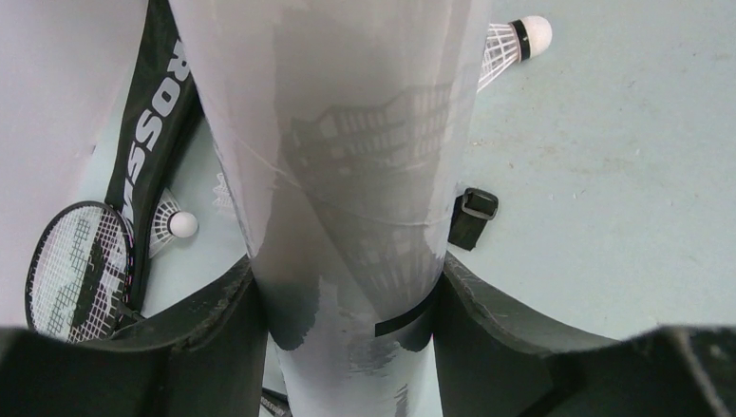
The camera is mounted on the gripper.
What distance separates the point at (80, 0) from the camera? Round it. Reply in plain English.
It's roughly 20 inches from the lens.
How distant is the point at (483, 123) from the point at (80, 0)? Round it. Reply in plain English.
Close to 21 inches.
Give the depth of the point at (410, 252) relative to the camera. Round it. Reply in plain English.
That's 4 inches.
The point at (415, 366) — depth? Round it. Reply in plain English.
5 inches, roughly.
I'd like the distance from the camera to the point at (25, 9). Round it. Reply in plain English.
Approximately 19 inches.
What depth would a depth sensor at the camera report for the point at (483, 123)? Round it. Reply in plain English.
The point at (483, 123) sits about 11 inches away.
